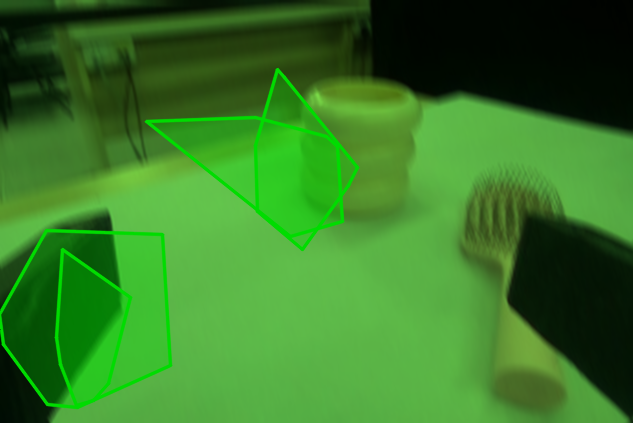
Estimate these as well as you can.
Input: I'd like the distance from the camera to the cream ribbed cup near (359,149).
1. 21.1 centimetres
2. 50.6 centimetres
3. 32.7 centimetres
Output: 3
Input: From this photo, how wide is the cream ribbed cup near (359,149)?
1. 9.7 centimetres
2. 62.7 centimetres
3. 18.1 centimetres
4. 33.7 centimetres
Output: 1
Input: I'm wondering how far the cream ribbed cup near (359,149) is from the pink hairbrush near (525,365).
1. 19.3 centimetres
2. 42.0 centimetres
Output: 1
